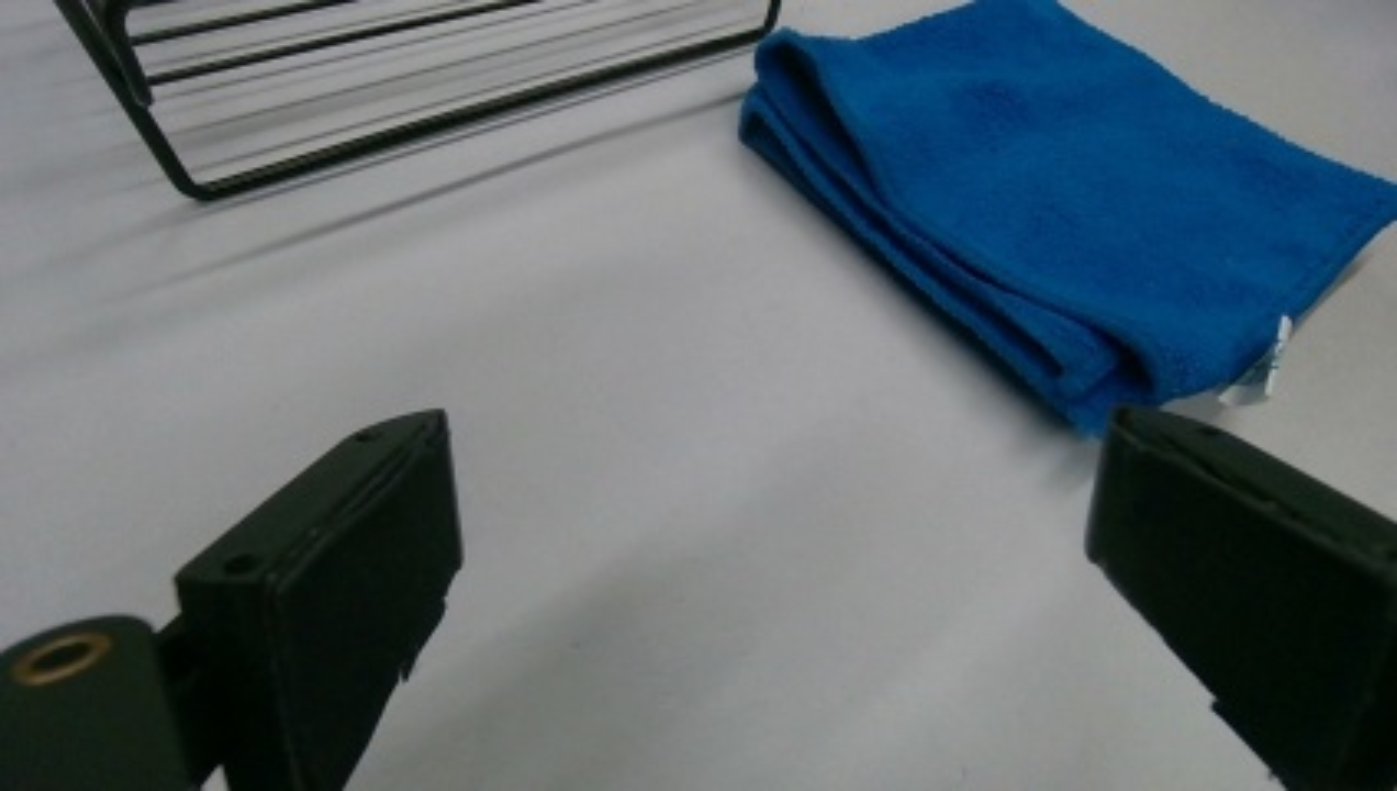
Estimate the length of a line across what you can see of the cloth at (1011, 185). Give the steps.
True size ≈ 15.8 cm
Edges: (758, 50), (1278, 328)
Size in the image = sqrt((1278 - 758)^2 + (328 - 50)^2) = 590 px
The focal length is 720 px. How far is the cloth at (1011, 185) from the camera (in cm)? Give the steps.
Distance = focal length * true size / size in the image = 720 * 15.8 / 590 = 19.3 cm
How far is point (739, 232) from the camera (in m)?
0.203
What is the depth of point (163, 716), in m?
0.050
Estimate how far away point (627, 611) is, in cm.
13.7
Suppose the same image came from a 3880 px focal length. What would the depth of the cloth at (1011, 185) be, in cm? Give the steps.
Distance = focal length * true size / size in the image = 3880 * 15.8 / 590 = 103.9 cm
